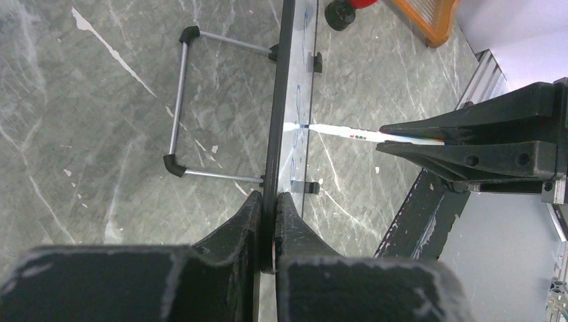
Input: Depth estimate for the spot at (461, 214), please.
Output: 51.4 cm
Input: depth of the spot at (126, 121)
Output: 26.2 cm
Input: Can you tell how far the spot at (375, 223) is from the camera?
Output: 40.8 cm
Input: I'm trying to tell which is farther from the camera, the spot at (115, 247) or the spot at (123, 196).
Output: the spot at (123, 196)
Input: If you measured straight from the spot at (461, 214) to the spot at (375, 223) with a ruler, what would you get?
Output: 21.8 cm
